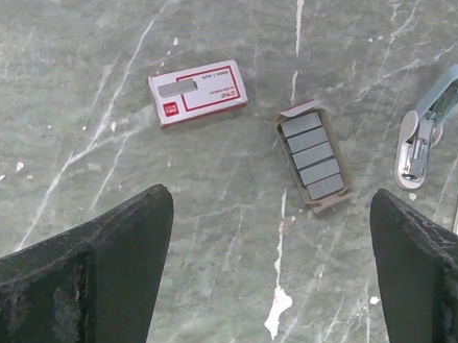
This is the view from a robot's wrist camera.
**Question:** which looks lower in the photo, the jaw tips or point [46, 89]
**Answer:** the jaw tips

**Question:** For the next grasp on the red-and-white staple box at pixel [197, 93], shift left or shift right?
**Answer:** left

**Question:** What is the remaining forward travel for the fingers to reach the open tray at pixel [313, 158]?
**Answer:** 142 mm

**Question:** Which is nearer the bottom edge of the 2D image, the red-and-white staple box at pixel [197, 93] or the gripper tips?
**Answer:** the gripper tips

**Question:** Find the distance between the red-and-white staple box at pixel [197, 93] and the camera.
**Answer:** 339 mm

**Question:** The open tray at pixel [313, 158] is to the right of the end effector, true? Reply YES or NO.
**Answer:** YES

